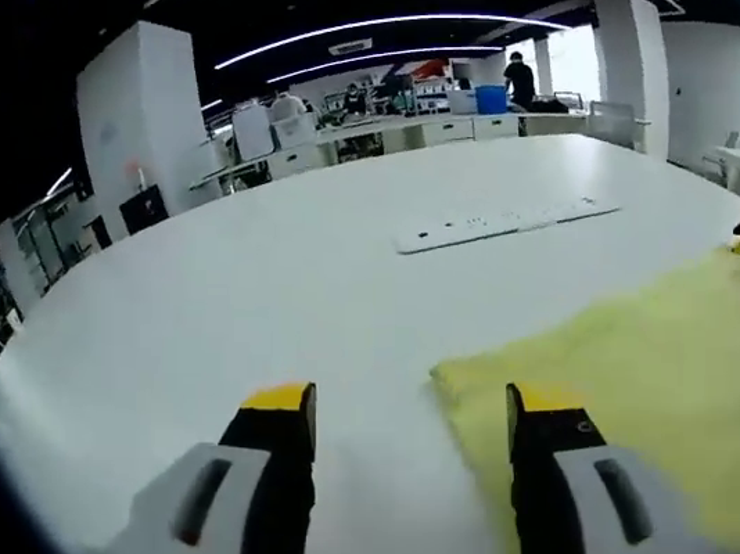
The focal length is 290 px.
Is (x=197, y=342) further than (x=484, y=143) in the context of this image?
No

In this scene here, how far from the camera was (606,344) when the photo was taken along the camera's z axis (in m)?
0.130

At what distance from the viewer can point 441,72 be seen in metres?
4.893

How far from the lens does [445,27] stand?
4052 mm

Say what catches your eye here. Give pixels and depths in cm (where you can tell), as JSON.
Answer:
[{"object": "garment", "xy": [685, 381]}, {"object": "white table", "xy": [229, 298], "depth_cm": 29.5}]

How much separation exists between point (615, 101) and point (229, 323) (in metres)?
4.700

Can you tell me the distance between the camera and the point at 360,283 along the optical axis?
261mm

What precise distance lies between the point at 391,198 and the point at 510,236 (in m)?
0.215

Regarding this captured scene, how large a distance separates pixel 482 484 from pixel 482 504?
1.1 cm

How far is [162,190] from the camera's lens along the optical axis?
6.445 feet

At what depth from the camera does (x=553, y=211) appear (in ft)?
0.965

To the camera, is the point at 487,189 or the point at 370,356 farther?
the point at 487,189

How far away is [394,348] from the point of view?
0.187 metres

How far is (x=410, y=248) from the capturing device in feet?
0.952

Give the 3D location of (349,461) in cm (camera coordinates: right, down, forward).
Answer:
(-1.3, 9.3, 12.7)

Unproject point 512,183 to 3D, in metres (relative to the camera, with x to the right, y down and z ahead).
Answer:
(0.215, -0.144, 0.396)

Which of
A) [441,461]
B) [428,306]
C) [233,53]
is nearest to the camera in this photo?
[441,461]

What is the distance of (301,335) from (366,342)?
55 mm
